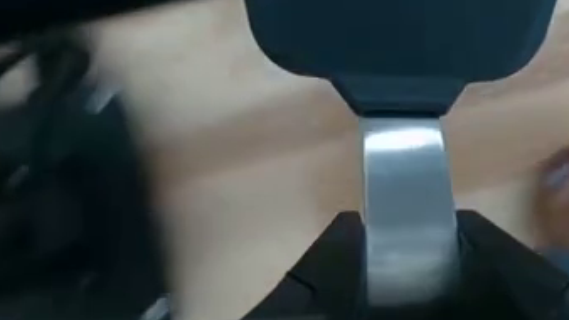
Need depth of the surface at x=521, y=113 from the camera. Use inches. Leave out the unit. 10.9
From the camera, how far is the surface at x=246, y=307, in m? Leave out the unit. 0.294
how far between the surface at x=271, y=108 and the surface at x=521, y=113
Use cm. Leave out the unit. 13.4
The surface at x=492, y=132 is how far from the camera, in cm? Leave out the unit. 27.9
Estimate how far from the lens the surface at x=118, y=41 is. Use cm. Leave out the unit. 30.8
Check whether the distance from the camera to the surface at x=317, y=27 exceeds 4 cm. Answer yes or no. yes
